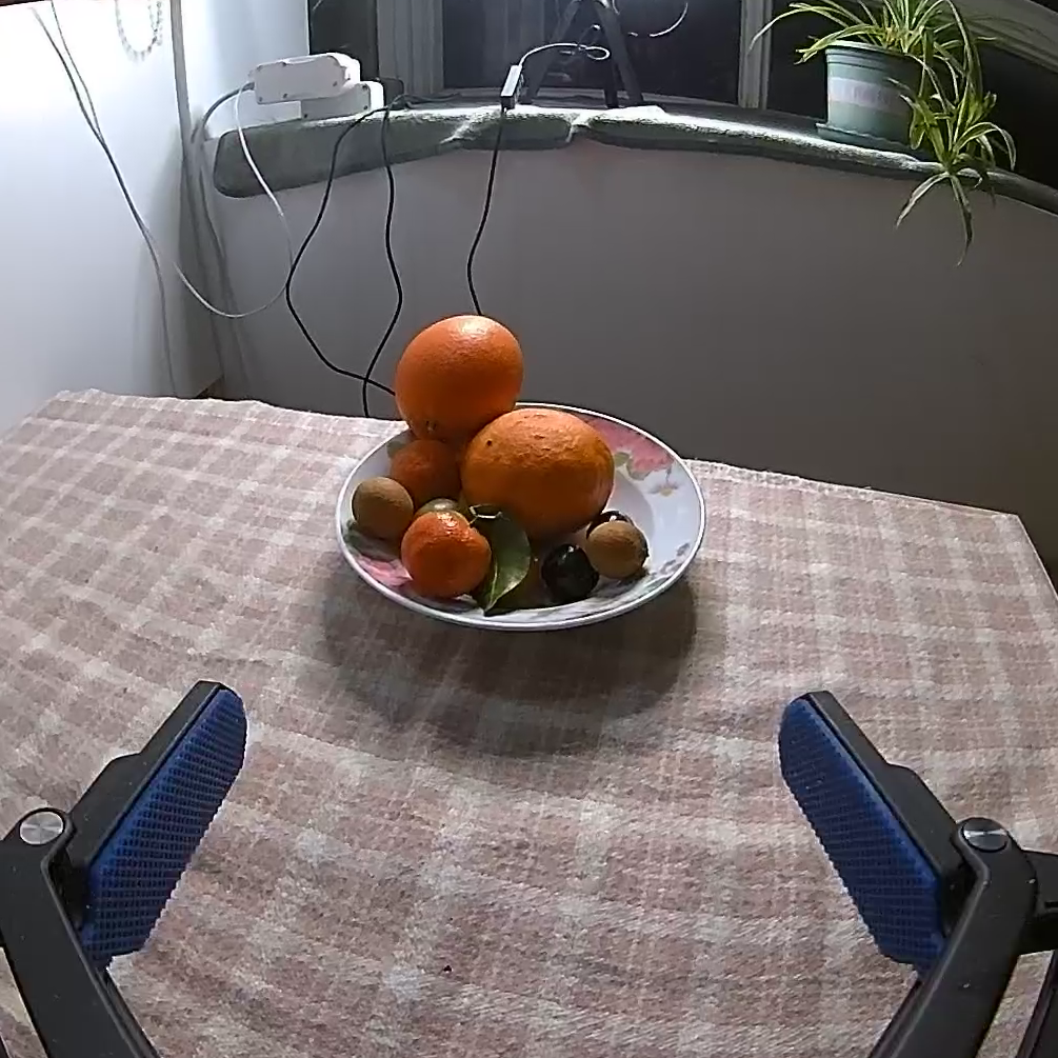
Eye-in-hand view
the large round orange at column 535, row 463 grip opening: 6.8 centimeters
the floral white plate at column 658, row 492 distance from the large round orange at column 535, row 463: 8.0 centimeters
